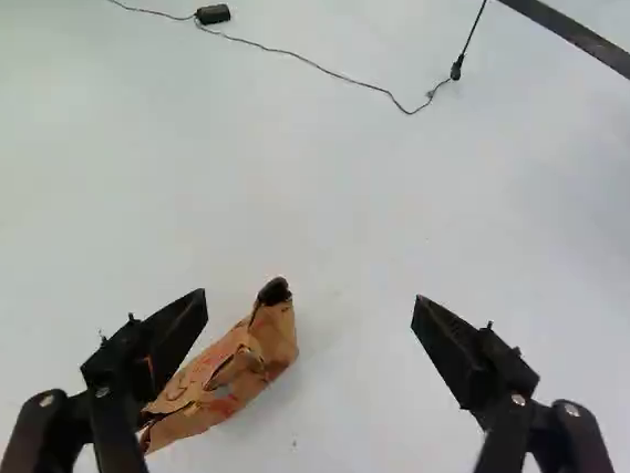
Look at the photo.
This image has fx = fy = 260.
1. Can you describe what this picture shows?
Two black gripper fingers reach over a pale, smooth surface with a crumpled brown paper item by the left finger and a thin dark cable running across the top.
2. Now determine: the point located at column 278, row 186 or the surface at column 82, row 428, which is farther from the camera?
the point located at column 278, row 186
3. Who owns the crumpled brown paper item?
The photo doesn't show who owns it.
4. whats closer to the camera the bag located at column 241, row 378 or the surface at column 133, row 91
the bag located at column 241, row 378
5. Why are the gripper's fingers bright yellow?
They're black, not yellow.
6. I need to know: is the surface at column 119, row 405 over 50 mm from the camera? Answer yes or no.
yes
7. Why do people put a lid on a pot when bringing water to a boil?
A lid keeps heat in, so the water boils sooner.
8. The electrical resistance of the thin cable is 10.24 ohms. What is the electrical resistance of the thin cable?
The cable's resistance is 10.24 ohms.
